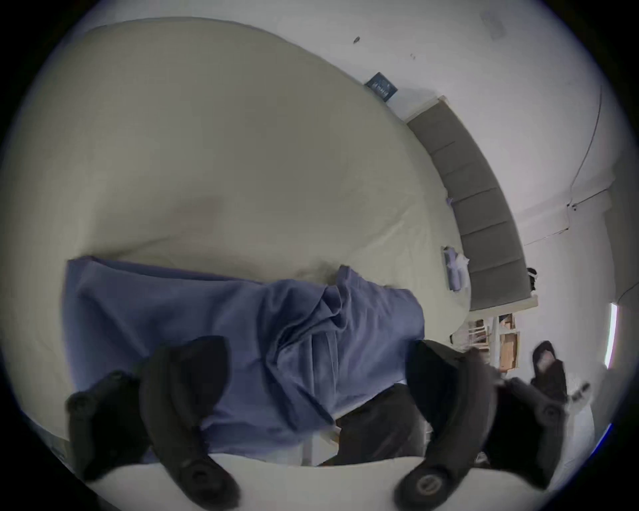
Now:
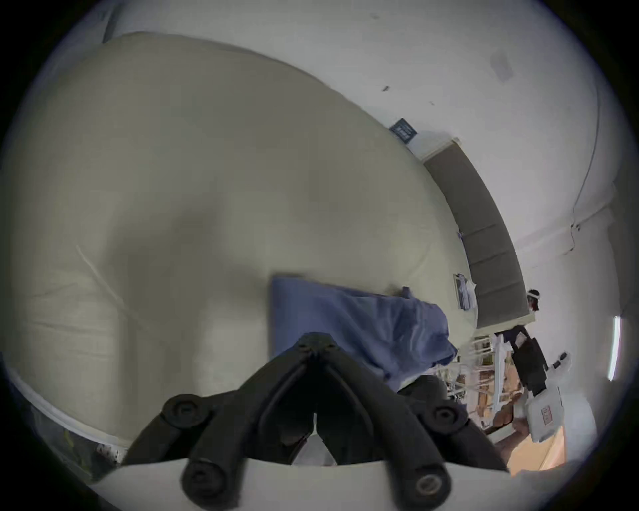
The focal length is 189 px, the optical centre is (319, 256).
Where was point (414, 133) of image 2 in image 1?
[394, 89]
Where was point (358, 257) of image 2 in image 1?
[246, 217]
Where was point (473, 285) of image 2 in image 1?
[466, 261]
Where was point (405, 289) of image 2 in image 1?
[344, 270]
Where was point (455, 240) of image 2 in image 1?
[443, 206]
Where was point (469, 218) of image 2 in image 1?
[460, 182]
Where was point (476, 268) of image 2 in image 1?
[469, 239]
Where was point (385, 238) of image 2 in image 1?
[317, 189]
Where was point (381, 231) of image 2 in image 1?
[312, 179]
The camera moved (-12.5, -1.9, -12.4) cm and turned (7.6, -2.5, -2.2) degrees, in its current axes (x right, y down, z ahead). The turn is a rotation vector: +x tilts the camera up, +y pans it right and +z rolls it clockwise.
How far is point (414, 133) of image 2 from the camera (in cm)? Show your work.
In image 1: (394, 89)
Lens distortion: too large to triangulate
Depth ≈ 96.9 cm
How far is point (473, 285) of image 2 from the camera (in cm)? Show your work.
In image 1: (466, 261)
Lens distortion: too large to triangulate
Depth ≈ 70.6 cm
